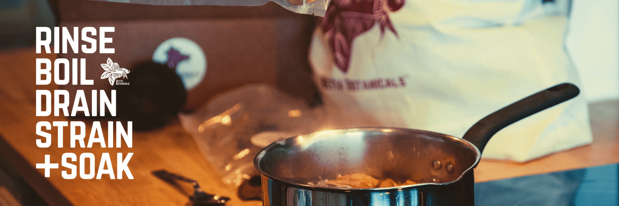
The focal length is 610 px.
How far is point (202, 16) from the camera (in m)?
0.767
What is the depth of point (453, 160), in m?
0.450
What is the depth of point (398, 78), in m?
0.597
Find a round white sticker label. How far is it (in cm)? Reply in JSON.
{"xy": [182, 59], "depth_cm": 75.4}
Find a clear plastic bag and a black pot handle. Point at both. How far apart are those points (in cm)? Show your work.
Clear plastic bag: pixel (246, 127), depth ≈ 69.4 cm
Black pot handle: pixel (518, 112), depth ≈ 47.7 cm
Gap across the image ≈ 23.6 cm
Depth gap = 69.4 − 47.7 = 21.7 cm
Distance = √(gap across the image² + depth gap²) = √(23.6² + 21.7²) = 32.1 cm
